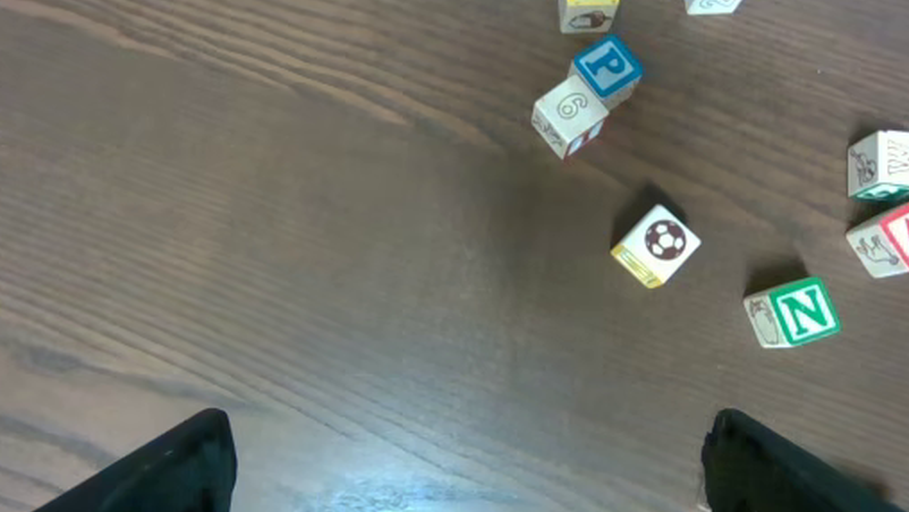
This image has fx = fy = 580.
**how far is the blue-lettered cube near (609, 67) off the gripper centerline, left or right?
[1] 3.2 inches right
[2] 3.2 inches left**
[1]

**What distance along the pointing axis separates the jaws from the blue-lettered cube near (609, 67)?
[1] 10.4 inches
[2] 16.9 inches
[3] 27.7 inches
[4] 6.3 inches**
[1]

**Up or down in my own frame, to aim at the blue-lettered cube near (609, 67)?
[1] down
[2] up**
[2]

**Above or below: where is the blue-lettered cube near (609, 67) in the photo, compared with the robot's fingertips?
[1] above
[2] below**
[1]

